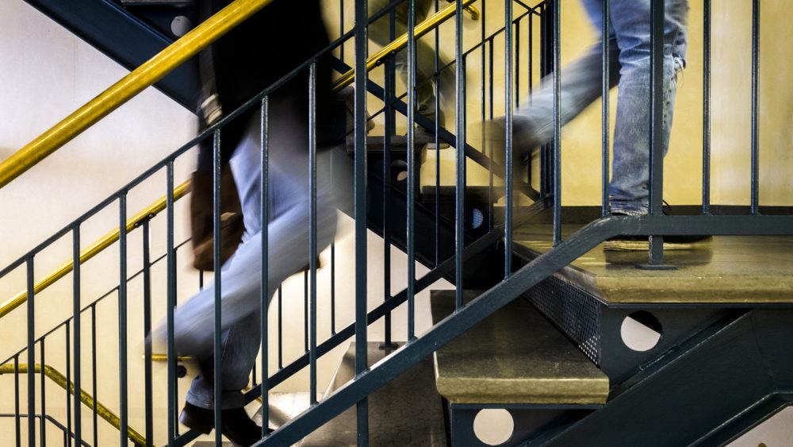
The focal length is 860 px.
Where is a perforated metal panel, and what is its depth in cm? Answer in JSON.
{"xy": [570, 313], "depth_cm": 208.8}
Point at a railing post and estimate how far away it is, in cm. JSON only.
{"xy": [266, 249], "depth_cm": 192.5}
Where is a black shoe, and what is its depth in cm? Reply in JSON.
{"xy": [645, 240], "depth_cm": 212.1}
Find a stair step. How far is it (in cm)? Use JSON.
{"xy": [513, 360], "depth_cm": 186.7}
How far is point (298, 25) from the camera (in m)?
2.141
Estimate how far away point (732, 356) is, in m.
1.821
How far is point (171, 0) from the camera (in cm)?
279.1
